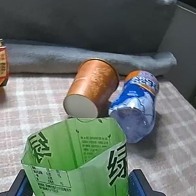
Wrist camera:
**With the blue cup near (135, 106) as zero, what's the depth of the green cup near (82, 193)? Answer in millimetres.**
Approx. -165 mm.

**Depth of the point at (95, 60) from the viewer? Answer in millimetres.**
Approx. 317 mm.

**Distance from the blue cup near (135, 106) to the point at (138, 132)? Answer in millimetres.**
Approx. 36 mm.

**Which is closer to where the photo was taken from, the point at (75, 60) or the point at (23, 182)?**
The point at (23, 182).

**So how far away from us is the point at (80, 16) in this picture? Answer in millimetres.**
Approx. 389 mm.

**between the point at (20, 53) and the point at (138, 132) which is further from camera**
The point at (20, 53).

